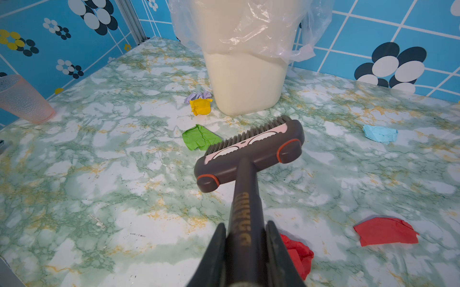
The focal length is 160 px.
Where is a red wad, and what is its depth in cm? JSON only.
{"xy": [299, 256], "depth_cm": 24.4}
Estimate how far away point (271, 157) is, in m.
0.156
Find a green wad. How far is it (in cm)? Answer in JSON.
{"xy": [199, 137], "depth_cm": 37.8}
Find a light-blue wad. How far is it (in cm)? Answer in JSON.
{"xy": [379, 134], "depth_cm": 36.1}
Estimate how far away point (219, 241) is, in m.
0.071
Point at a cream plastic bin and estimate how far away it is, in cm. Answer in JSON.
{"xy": [244, 82], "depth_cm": 34.3}
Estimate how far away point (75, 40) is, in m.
0.566
